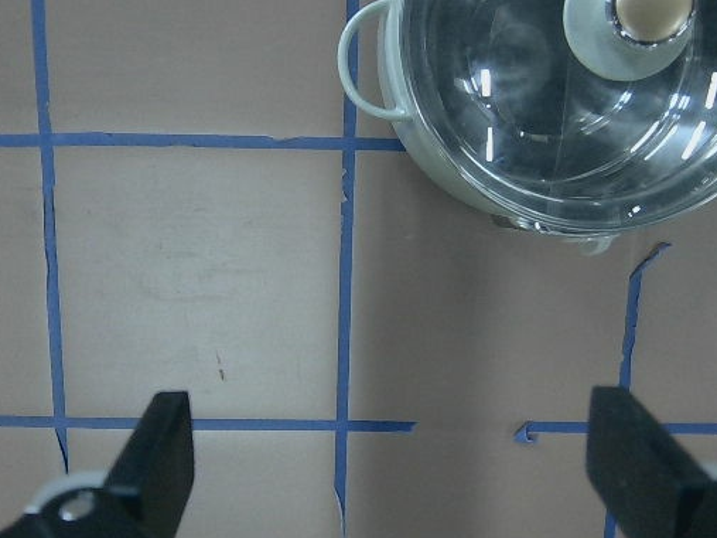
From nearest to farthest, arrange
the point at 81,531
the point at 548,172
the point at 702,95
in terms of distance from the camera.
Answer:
the point at 81,531 < the point at 702,95 < the point at 548,172

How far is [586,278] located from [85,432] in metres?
0.440

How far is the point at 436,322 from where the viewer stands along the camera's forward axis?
55.4 cm

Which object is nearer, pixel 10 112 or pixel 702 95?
pixel 702 95

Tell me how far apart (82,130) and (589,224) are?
0.380 meters

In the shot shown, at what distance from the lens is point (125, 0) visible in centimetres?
49.1

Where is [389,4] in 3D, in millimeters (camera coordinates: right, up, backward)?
(19, 159, -395)

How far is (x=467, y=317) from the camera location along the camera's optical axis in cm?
55.4

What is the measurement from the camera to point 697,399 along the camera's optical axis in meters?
0.579

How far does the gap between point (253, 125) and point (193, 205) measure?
8.1cm

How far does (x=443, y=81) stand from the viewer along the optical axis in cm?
46.3

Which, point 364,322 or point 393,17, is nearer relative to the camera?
point 393,17

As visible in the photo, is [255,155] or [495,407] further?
[495,407]

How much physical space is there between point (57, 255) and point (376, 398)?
0.288 metres

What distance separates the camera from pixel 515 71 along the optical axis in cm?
46.4

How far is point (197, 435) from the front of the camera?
566 mm

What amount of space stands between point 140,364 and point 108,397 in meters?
0.041

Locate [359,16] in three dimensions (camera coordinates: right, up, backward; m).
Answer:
(0.001, 0.148, -0.383)

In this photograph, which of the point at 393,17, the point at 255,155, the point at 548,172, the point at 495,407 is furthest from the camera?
the point at 495,407

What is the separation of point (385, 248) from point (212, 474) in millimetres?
246

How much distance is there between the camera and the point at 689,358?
22.47 inches

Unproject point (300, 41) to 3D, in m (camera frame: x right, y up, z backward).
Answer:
(-0.045, 0.175, -0.503)

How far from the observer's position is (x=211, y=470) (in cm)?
57.3
